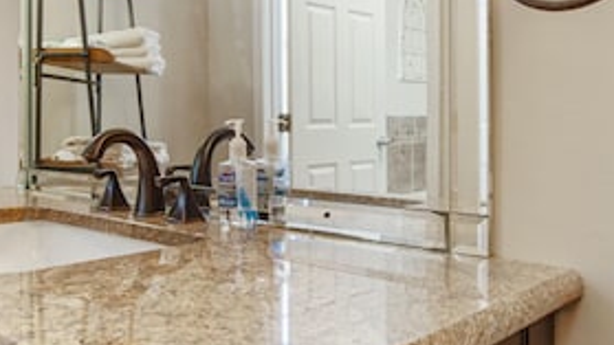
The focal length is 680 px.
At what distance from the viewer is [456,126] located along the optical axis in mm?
931

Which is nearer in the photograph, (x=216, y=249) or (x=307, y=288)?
(x=307, y=288)

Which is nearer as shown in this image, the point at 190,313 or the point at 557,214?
the point at 190,313

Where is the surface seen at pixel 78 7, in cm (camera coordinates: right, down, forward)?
(-56, -40, 158)

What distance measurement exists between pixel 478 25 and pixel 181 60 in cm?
64

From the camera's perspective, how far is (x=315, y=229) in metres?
1.08

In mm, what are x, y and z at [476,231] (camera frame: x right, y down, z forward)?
(216, 75, 925)

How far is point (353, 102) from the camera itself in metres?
1.05

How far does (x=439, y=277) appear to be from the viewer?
817 millimetres

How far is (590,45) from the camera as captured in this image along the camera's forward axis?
83 cm

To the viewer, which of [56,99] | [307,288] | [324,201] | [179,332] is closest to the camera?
[179,332]

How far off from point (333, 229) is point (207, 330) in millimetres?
478

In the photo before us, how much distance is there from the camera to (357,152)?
41.5 inches

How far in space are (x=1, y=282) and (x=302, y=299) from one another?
339 millimetres

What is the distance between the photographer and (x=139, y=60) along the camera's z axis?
4.67 feet

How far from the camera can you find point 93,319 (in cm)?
63

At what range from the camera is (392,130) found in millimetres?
999

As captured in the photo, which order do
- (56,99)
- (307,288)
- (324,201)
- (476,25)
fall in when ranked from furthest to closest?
(56,99)
(324,201)
(476,25)
(307,288)

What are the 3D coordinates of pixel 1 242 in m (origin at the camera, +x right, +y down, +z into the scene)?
(-0.61, 0.14, 1.30)

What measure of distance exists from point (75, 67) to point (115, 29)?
0.17 metres

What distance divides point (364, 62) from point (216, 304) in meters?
0.49

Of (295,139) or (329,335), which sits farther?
(295,139)

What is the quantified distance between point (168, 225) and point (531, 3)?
67 centimetres
